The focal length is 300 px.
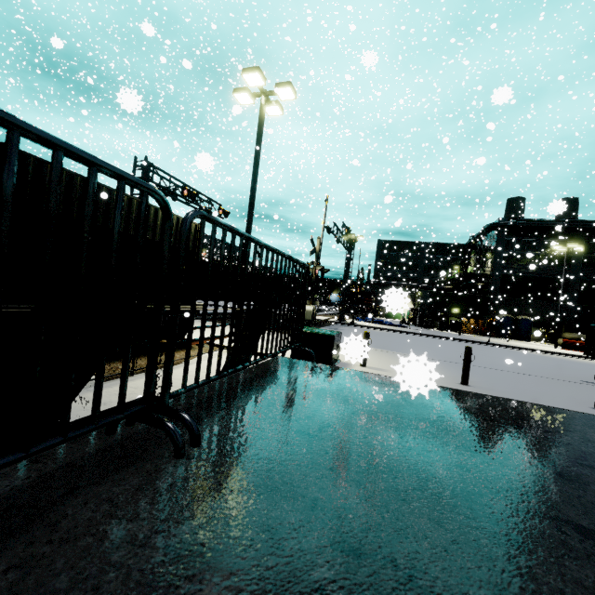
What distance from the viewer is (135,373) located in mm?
6898

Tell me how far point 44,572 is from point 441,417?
1897mm

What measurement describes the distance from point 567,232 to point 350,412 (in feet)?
156

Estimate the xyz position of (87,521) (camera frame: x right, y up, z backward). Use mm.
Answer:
(-552, -588, -783)

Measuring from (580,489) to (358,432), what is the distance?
0.90m

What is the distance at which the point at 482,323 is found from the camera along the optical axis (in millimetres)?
36438

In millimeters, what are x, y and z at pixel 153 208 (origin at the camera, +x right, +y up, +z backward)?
(-3919, 2422, -8117)

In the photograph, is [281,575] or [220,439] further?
[220,439]

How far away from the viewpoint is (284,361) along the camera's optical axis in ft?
9.62

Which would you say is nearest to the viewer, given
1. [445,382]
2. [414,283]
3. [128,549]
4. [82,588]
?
[82,588]

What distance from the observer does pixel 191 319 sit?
1.37m

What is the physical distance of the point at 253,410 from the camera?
1635mm

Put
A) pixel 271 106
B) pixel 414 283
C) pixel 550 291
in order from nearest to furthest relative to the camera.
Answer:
pixel 271 106 < pixel 550 291 < pixel 414 283

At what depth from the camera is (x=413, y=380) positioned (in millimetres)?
691

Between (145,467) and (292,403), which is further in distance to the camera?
(292,403)

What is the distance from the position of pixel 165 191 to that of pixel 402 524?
22638 mm

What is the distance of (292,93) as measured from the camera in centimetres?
1122

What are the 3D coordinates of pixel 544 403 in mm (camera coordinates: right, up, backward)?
(6605, -2849, -7961)

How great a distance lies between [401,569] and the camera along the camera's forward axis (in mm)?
748

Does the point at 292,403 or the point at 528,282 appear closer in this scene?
the point at 292,403

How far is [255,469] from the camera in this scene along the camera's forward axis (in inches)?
43.2

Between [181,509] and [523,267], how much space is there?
46.3 m

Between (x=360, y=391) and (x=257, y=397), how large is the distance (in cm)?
81
